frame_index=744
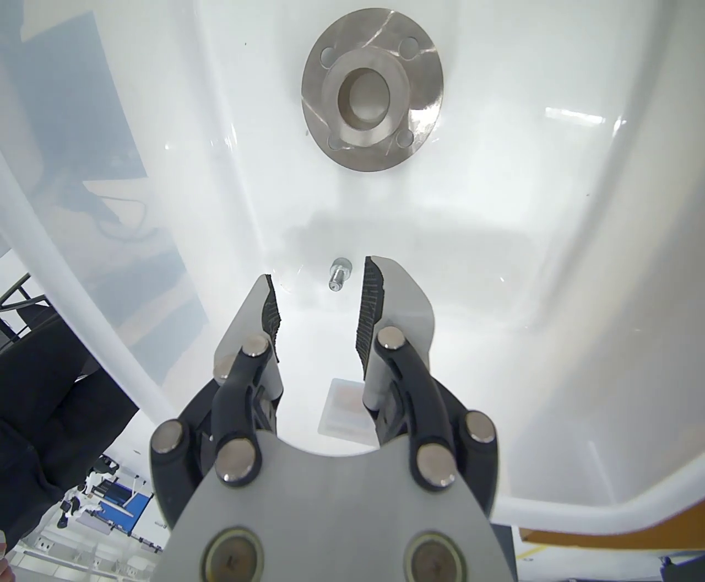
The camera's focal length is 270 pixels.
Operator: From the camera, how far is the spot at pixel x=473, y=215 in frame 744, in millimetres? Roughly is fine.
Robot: 129 millimetres
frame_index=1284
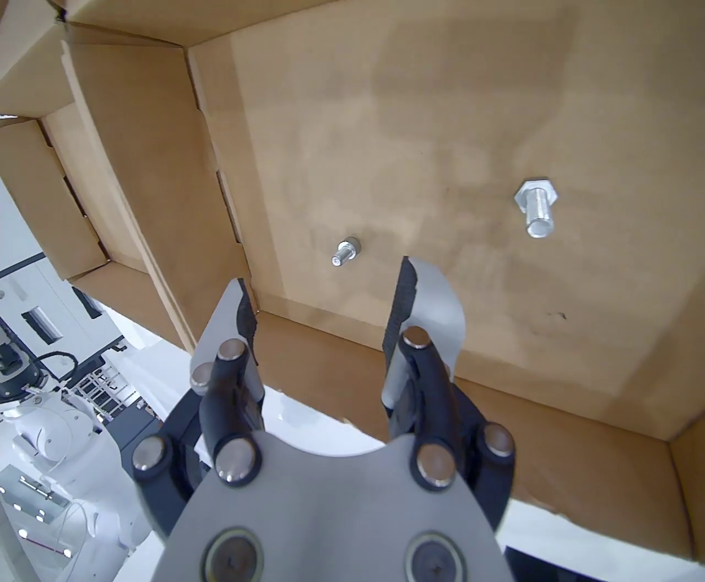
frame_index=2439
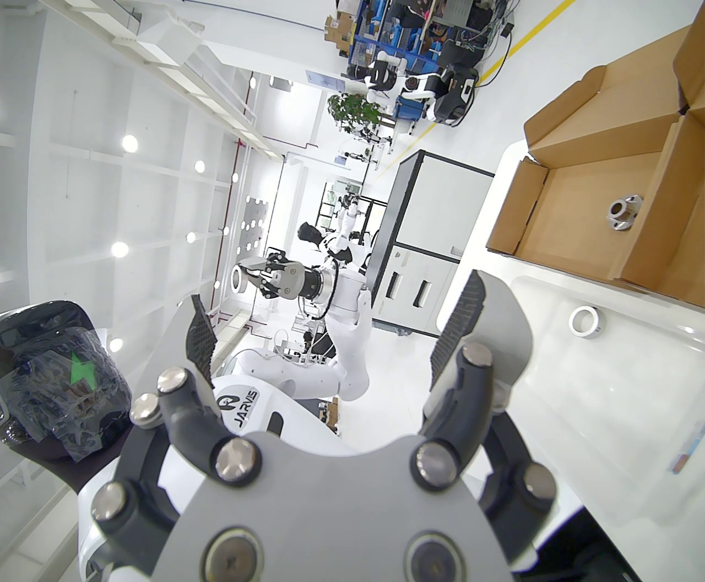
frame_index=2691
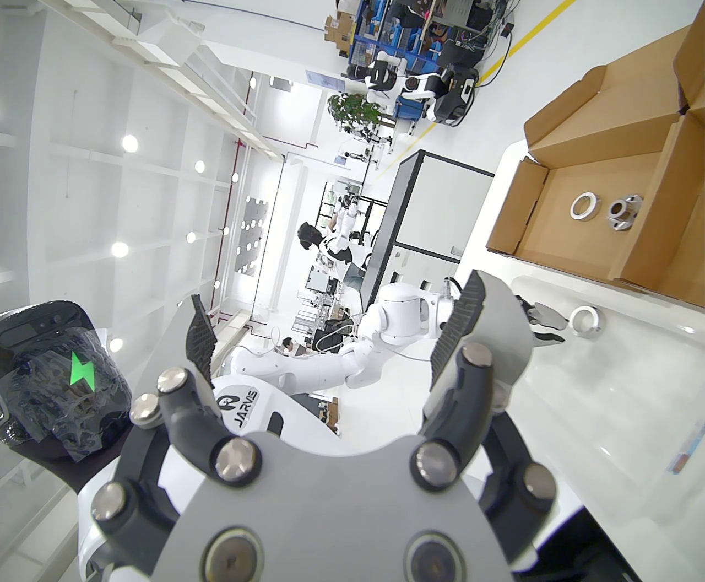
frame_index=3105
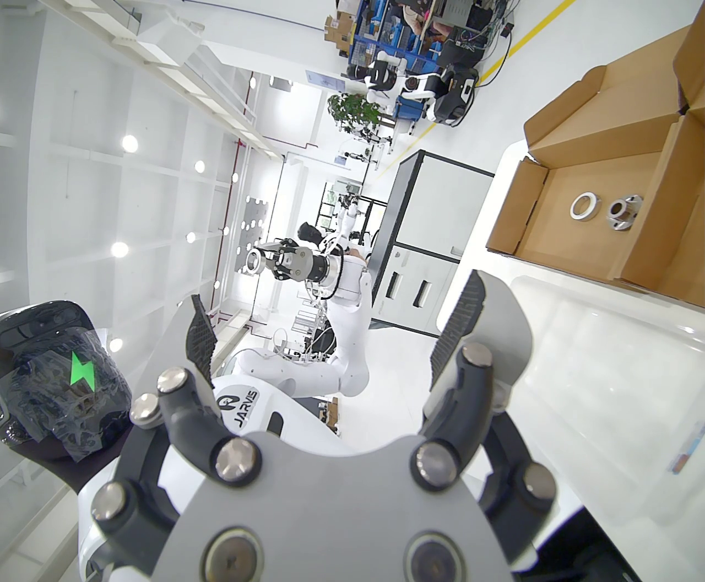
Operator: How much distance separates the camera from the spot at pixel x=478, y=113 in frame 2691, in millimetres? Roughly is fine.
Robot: 2688 millimetres
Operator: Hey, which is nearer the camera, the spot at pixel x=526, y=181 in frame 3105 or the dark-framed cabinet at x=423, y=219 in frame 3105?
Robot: the spot at pixel x=526, y=181 in frame 3105
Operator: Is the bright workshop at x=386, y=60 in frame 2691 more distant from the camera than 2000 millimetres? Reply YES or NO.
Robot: YES
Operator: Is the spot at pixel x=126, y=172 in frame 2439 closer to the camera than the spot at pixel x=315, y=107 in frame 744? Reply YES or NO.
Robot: NO
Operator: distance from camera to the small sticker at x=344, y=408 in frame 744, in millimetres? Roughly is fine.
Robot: 136 millimetres
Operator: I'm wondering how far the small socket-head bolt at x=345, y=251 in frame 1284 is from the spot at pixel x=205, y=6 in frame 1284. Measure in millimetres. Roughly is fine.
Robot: 132 millimetres
